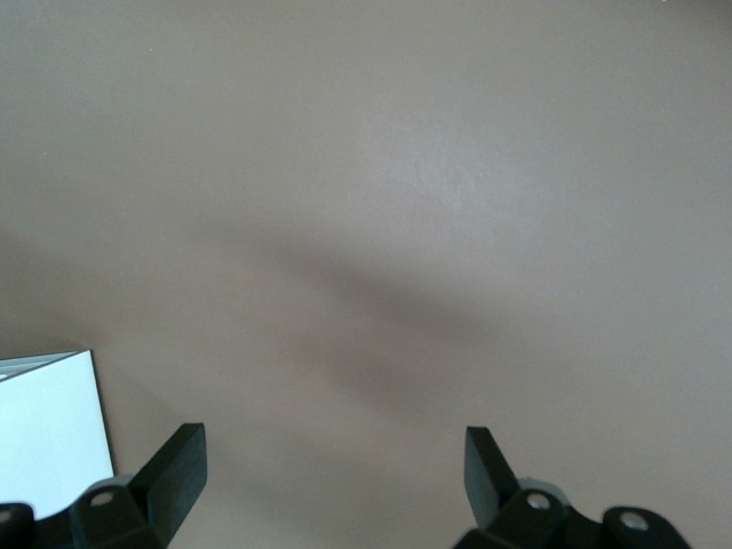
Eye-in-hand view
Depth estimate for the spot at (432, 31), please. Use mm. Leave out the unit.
412
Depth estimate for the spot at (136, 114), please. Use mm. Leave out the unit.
461
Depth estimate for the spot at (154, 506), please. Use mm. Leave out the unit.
115
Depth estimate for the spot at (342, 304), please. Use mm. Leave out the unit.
458
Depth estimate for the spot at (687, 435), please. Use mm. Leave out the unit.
429
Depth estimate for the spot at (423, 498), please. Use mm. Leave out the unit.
474
